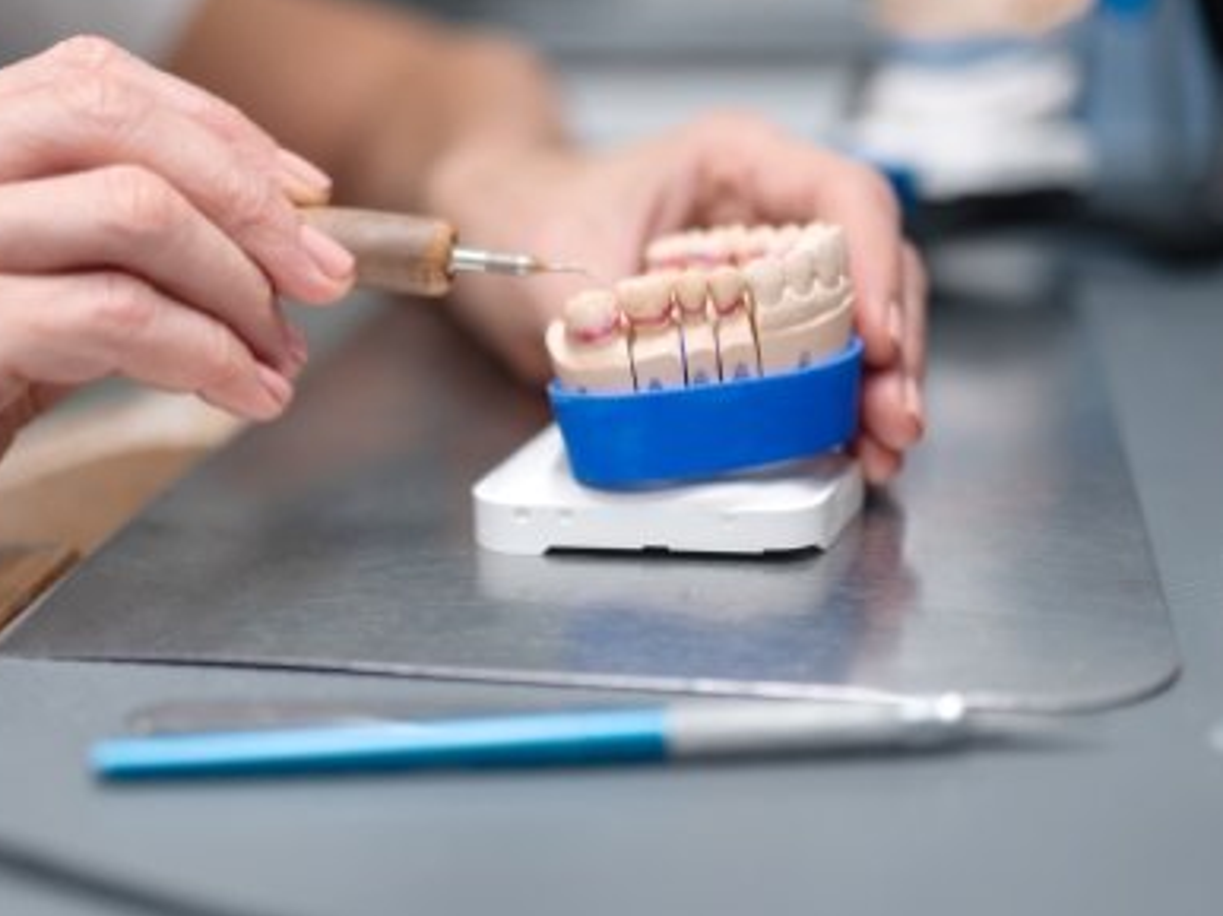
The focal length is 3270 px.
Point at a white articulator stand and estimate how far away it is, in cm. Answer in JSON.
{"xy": [663, 511], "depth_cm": 60.9}
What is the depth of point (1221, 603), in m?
0.59
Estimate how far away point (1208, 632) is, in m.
0.57
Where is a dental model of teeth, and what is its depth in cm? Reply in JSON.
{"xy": [711, 312], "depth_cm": 61.3}
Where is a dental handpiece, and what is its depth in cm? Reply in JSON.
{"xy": [416, 251], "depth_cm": 63.8}
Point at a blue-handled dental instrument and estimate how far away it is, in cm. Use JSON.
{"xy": [540, 740], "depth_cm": 51.9}
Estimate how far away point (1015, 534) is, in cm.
62.0
